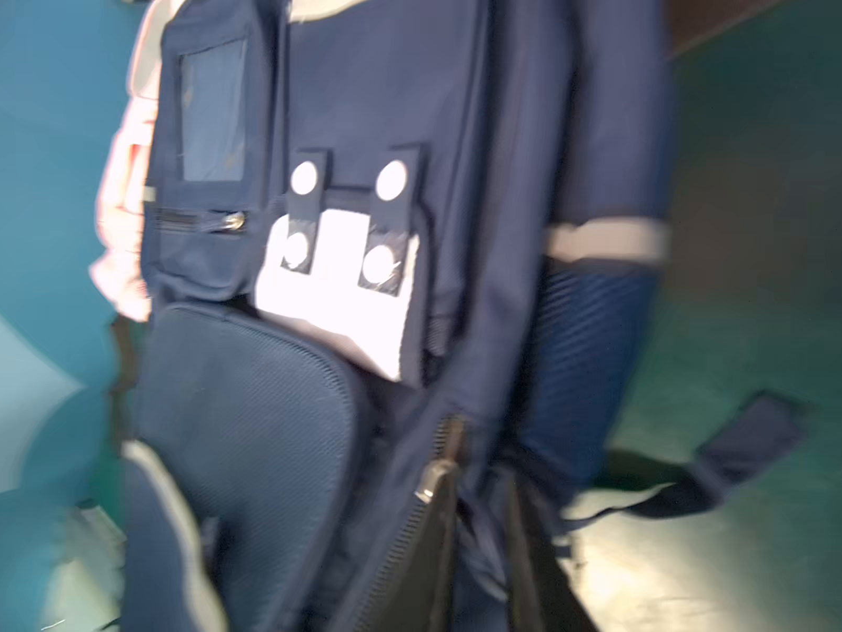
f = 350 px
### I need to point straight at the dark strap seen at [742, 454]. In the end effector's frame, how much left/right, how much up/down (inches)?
Right: 5.5 inches, then down: 2.2 inches

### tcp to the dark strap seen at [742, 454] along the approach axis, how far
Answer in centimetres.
7.0 centimetres

